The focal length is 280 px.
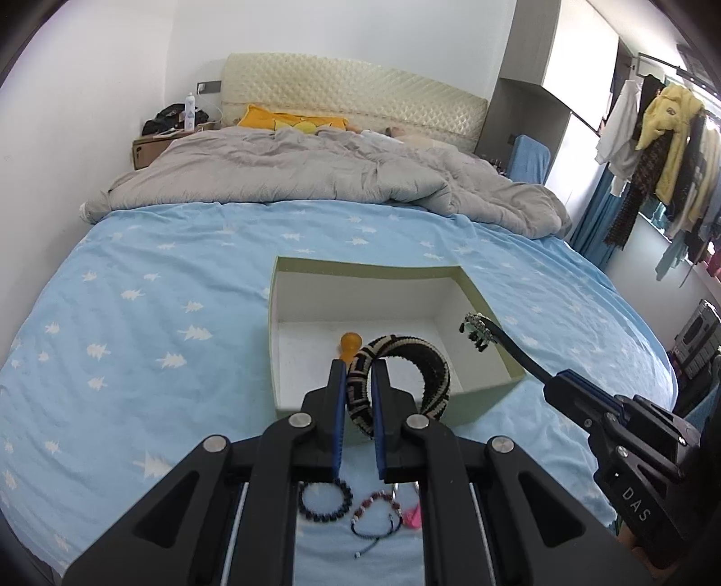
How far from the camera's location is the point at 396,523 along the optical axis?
0.195m

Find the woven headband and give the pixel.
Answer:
(396, 378)

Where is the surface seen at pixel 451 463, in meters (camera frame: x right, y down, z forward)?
(0.025, 0.043, 0.060)

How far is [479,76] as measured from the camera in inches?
52.73

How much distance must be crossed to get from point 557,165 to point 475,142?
623 millimetres

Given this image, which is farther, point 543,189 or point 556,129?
point 556,129

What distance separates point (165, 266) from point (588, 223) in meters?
2.724

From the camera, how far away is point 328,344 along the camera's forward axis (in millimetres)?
352

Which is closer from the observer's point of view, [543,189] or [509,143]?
[543,189]

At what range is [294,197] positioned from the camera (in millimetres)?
622

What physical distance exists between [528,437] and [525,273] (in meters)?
0.458

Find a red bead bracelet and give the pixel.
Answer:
[376, 509]

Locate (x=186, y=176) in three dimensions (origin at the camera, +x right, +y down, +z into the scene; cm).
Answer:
(-46.7, -33.0, 60.5)

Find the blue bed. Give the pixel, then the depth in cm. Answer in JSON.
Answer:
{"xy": [135, 315], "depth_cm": 30.8}

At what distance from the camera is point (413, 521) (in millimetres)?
189

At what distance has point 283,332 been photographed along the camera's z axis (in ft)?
1.147

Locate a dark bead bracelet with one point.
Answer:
(324, 500)

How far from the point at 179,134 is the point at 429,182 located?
127.8 centimetres

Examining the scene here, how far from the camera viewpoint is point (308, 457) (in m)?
0.069

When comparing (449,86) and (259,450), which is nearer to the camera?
(259,450)

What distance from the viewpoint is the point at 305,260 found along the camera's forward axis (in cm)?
29.9
